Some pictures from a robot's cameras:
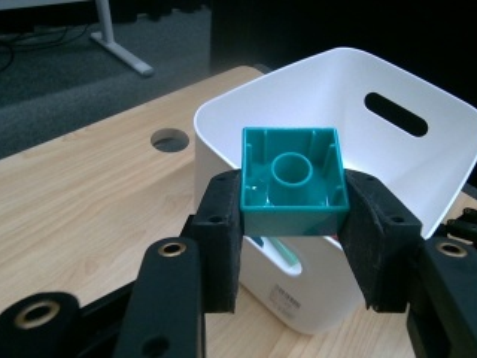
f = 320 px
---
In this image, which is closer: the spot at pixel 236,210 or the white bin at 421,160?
the spot at pixel 236,210

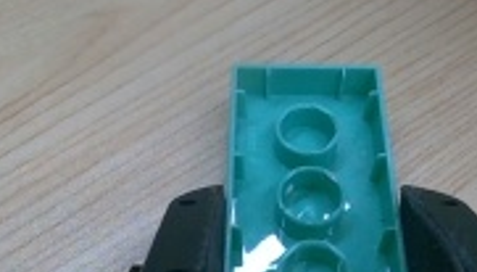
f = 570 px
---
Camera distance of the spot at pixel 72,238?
115 mm

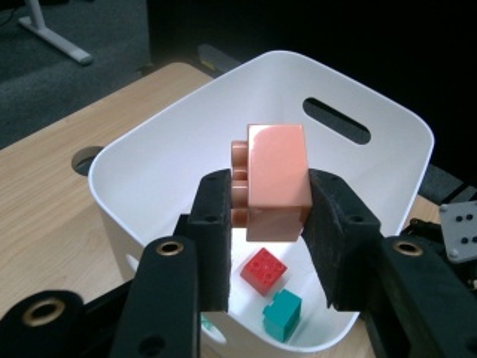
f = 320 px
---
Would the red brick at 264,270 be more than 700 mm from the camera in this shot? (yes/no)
no

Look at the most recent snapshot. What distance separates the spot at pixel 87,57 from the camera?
1527 mm

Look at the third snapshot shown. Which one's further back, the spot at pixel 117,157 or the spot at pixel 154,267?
the spot at pixel 117,157

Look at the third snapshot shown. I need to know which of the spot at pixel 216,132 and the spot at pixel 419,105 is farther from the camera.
the spot at pixel 419,105

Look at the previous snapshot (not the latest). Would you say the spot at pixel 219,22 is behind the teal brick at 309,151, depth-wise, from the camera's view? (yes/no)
yes

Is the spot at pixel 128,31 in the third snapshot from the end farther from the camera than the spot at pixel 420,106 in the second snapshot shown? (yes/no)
yes

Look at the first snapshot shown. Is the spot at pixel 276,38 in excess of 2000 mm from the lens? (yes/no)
no

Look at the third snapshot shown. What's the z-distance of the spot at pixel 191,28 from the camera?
1324 mm

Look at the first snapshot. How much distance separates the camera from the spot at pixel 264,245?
336 mm

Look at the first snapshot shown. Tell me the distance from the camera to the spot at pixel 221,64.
1482 mm

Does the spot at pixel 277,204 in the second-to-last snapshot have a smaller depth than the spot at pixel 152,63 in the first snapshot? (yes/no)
yes

